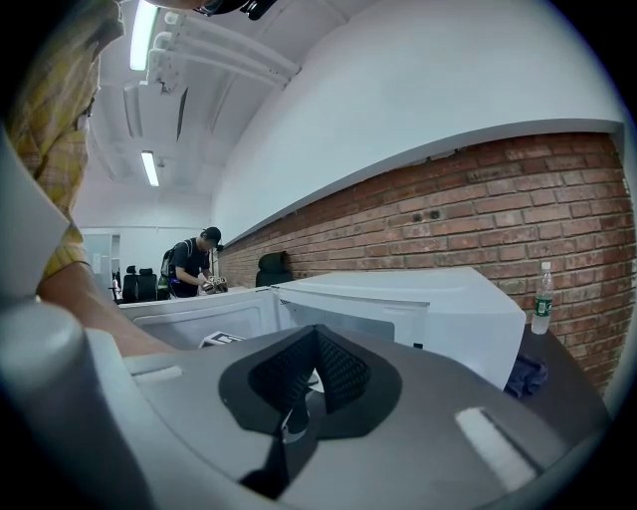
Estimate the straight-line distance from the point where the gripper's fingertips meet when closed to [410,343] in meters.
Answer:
0.149

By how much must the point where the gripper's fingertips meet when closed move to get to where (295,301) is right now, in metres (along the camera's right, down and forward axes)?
(-0.045, 0.053, 0.212)

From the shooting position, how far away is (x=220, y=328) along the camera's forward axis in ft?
0.904

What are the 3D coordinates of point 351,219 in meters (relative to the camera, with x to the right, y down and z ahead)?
(0.174, -0.174, 0.768)

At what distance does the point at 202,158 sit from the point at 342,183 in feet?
10.597

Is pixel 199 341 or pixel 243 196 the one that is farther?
pixel 243 196

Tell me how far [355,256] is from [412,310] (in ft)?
1.995

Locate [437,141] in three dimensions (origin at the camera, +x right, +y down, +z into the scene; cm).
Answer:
(40.6, -37.9, 36.3)

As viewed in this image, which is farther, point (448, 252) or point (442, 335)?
point (448, 252)

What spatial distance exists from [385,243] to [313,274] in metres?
0.518

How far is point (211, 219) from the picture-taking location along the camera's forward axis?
12.114 feet

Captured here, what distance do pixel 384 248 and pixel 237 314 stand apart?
617mm

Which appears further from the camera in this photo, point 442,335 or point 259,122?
point 259,122

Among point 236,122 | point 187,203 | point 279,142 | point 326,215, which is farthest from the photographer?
point 187,203

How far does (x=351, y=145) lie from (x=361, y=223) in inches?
14.71

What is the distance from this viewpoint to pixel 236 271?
7.635 feet

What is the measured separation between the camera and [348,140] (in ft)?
1.978

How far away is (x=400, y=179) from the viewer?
1.891 ft

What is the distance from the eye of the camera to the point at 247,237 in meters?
1.878

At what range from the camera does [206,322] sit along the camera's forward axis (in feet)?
0.842

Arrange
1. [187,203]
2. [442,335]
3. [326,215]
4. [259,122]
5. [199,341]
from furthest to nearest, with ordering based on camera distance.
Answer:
[187,203] → [259,122] → [326,215] → [199,341] → [442,335]

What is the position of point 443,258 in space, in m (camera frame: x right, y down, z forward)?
(0.478, 0.022, 0.480)

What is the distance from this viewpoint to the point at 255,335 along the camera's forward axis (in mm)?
326

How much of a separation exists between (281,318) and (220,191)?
3442 mm

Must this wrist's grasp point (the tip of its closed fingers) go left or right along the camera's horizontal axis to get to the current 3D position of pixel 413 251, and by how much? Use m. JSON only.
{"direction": "right", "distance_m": 0.400}

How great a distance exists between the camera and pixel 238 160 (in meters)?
1.869

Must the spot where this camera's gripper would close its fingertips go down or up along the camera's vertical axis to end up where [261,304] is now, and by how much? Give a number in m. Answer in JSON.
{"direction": "down", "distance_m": 0.071}
